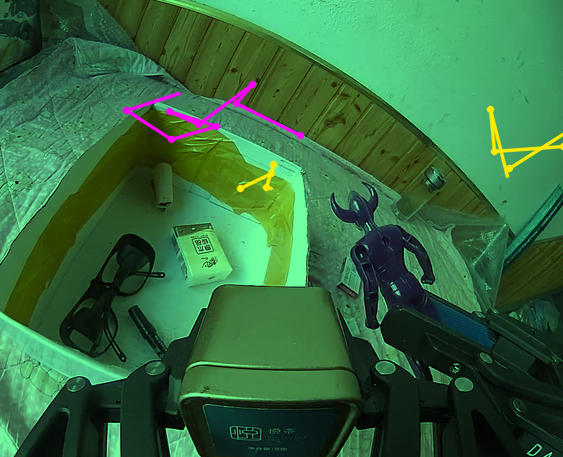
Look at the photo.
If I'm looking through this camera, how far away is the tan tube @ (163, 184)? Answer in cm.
The tan tube @ (163, 184) has a depth from the camera of 34.4 centimetres.
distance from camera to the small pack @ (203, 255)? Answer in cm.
The small pack @ (203, 255) has a depth from the camera of 31.3 centimetres.
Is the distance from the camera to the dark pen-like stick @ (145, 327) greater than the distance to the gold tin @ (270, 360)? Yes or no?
yes
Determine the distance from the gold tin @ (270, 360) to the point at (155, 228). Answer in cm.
The direct distance between the gold tin @ (270, 360) and the point at (155, 228) works out to 31.2 centimetres.
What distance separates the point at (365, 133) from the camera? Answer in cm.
The photo places the point at (365, 133) at a depth of 72.3 centimetres.
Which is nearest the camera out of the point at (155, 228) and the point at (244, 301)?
Looking at the point at (155, 228) and the point at (244, 301), what sits nearer the lens is the point at (244, 301).
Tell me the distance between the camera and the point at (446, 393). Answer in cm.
The distance from the camera to the point at (446, 393) is 6.4 centimetres.
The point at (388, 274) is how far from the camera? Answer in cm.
From the viewpoint of this photo, the point at (388, 274) is 11.8 centimetres away.
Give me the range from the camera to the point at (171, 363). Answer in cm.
The point at (171, 363) sits 7.4 centimetres from the camera.
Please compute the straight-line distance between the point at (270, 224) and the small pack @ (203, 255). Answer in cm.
The straight-line distance between the point at (270, 224) and the small pack @ (203, 255) is 12.5 centimetres.
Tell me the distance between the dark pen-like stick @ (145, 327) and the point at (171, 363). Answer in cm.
The vector from the dark pen-like stick @ (145, 327) to the point at (171, 363) has a length of 19.6 centimetres.
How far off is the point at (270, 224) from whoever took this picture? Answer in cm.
The z-distance from the camera to the point at (270, 224) is 40.6 centimetres.
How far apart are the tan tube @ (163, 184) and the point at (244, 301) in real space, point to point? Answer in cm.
The segment joining the tan tube @ (163, 184) and the point at (244, 301) has a length of 30.3 centimetres.
